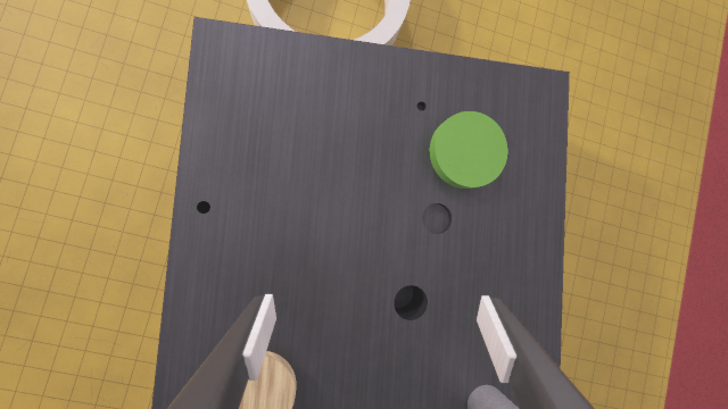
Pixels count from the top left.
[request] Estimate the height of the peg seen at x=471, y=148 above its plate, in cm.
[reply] about 0.7 cm
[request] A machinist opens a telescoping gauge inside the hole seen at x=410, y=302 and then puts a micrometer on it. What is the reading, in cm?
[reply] about 1.6 cm
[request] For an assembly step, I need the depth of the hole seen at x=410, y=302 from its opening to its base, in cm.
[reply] about 2.4 cm
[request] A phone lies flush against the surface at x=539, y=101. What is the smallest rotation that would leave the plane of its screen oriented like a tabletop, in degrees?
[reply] about 0 deg
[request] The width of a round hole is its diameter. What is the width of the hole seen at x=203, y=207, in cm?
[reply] about 0.6 cm
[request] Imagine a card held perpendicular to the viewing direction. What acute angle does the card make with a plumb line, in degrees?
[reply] about 81 deg
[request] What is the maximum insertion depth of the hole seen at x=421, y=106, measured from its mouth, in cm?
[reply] about 0.4 cm
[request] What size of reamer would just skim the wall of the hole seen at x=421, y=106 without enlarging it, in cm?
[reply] about 0.5 cm
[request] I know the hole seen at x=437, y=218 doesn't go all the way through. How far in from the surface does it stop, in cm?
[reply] about 0.4 cm
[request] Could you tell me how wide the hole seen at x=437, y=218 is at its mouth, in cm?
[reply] about 1.5 cm
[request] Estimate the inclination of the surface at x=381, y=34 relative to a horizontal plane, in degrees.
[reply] about 0 deg
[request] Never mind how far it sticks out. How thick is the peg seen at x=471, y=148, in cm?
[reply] about 3.6 cm
